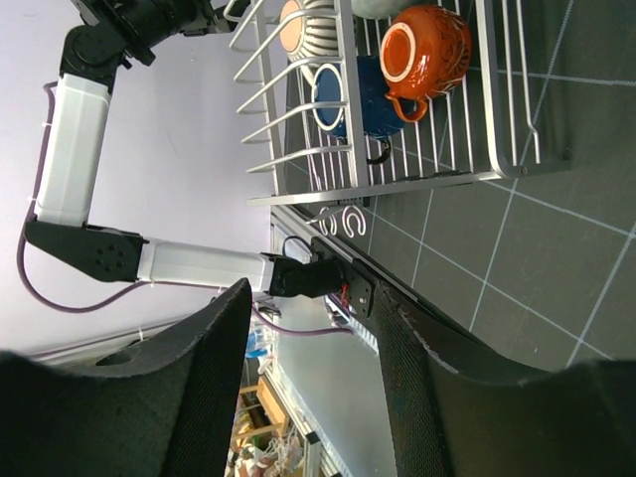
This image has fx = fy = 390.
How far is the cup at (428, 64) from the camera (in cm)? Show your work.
Real span ≈ 8.0 cm
Edge pixels: (391, 25), (450, 88)
Apparent span = √((450 - 391)² + (88 - 25)²) = 86 px
Depth = focal length × real span / apparent span = 390 × 8.0 / 86 = 36.3 cm
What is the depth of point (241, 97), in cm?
80.3
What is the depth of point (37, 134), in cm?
65.8
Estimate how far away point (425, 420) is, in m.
0.075
